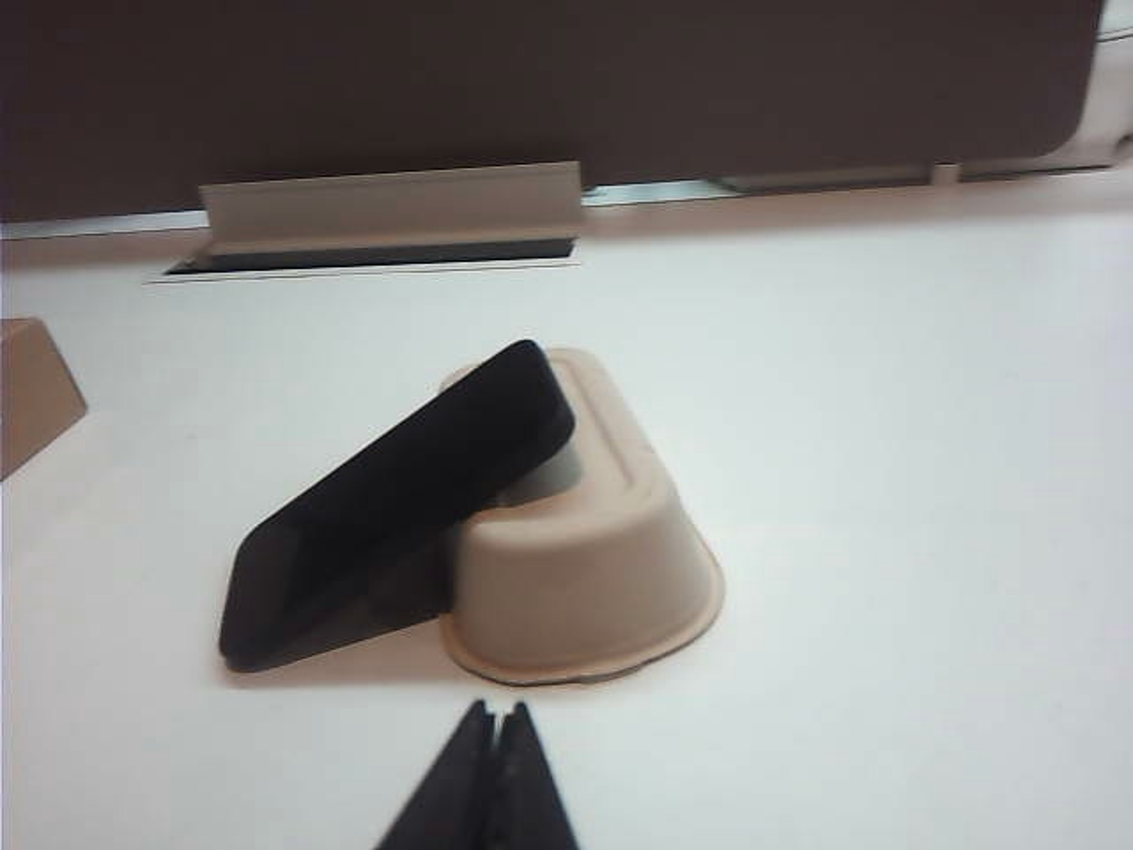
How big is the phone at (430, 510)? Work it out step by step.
Physical span ~ 16.1 cm
Opposite edges: (225, 659), (571, 409)
Span in pixels = sqrt((571 - 225)**2 + (659 - 409)**2) = 427 px
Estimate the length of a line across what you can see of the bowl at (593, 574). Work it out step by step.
Physical span ~ 9.5 cm
Opposite edges: (499, 497), (720, 606)
Span in pixels = sqrt((720 - 499)**2 + (606 - 497)**2) = 246 px
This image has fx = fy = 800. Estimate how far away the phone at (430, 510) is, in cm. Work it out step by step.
Depth = focal length * physical span / span in pixels = 800 * 16.1 / 427 = 30.2 cm
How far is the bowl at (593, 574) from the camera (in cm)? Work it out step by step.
Depth = focal length * physical span / span in pixels = 800 * 9.5 / 246 = 30.9 cm
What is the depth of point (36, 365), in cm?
47.5
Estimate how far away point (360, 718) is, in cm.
28.6
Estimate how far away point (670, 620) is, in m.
0.30
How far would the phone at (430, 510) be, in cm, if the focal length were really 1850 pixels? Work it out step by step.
Depth = focal length * physical span / span in pixels = 1850 * 16.1 / 427 = 69.8 cm
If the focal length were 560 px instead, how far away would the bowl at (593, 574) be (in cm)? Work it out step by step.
Depth = focal length * physical span / span in pixels = 560 * 9.5 / 246 = 21.6 cm
